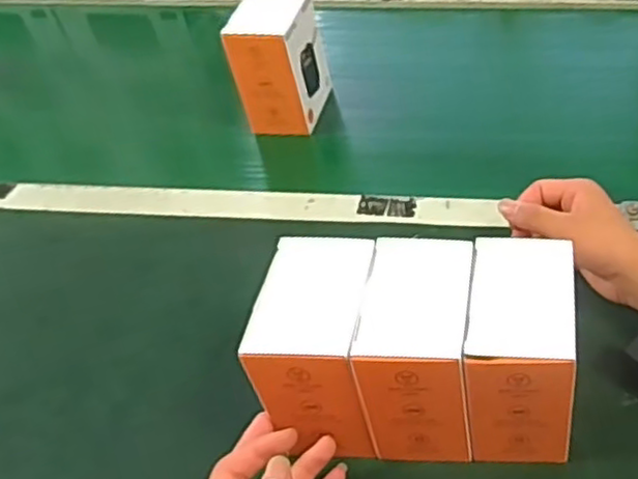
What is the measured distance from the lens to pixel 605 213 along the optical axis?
18.93 inches

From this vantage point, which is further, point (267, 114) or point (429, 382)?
point (267, 114)

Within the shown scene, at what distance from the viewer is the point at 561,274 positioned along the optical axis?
1.306ft

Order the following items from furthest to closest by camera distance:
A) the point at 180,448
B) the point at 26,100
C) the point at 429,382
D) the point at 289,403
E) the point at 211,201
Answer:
1. the point at 26,100
2. the point at 211,201
3. the point at 180,448
4. the point at 289,403
5. the point at 429,382

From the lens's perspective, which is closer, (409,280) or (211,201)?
(409,280)

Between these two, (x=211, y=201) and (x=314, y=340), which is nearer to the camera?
(x=314, y=340)

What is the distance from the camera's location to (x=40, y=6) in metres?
1.12

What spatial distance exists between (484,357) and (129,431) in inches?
10.92

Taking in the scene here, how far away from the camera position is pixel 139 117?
118.1 centimetres

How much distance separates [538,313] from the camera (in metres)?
0.38

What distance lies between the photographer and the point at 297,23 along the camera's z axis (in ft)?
2.38

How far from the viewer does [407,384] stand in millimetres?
390

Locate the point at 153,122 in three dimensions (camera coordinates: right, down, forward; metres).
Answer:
(-0.235, -0.169, 1.177)

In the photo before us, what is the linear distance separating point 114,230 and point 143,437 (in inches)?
9.54

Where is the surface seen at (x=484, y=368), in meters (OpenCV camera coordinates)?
(0.092, 0.072, 0.369)

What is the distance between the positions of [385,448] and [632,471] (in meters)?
0.16

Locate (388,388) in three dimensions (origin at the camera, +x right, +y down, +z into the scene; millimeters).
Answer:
(41, 87, 396)

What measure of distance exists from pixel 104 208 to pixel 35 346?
17.1 cm

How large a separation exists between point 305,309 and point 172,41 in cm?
76.9

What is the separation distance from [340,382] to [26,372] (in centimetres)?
29.1

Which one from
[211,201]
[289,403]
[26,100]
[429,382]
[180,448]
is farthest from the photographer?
[26,100]

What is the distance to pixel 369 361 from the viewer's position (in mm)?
386

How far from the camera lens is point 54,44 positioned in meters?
1.16
